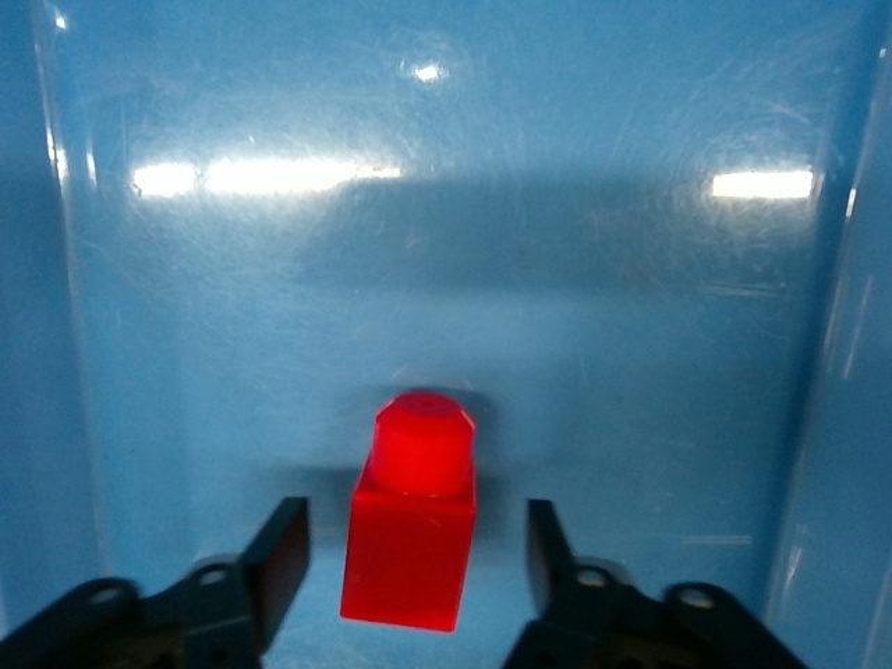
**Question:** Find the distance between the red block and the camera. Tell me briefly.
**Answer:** Depth: 13.3 centimetres.

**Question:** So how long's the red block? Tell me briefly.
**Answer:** That's around 6.1 centimetres.

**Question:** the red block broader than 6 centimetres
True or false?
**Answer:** false

